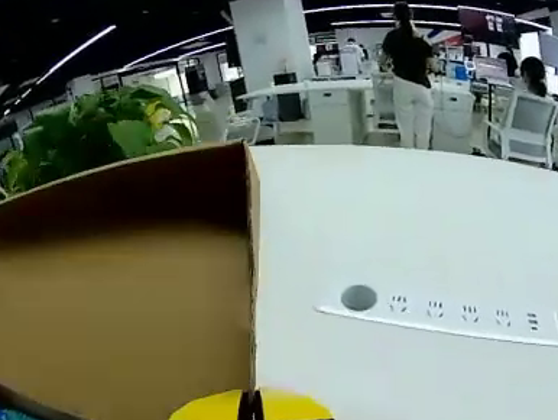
Could you tell me how far apart the surface at 19,189 and the surface at 311,64 really are? I need it in metres. No need to be exact.
Answer:
5.56
Which is farther out, the surface at 496,278 or the surface at 464,81?
Answer:
surface at 464,81
Which sits in front relative to the camera, the surface at 272,400 or the surface at 100,264?
Answer:
surface at 272,400
Is the surface at 19,189 nearer the camera than the surface at 311,64, or is it the reverse?
Answer:
surface at 19,189
How far is the surface at 88,149 from me, looking through this camera? I need it in metres. No need to be exact.
Answer:
0.41
Say how far the surface at 88,149 is from the surface at 496,278. I need it in metres. No need to be exact.
Answer:
0.60
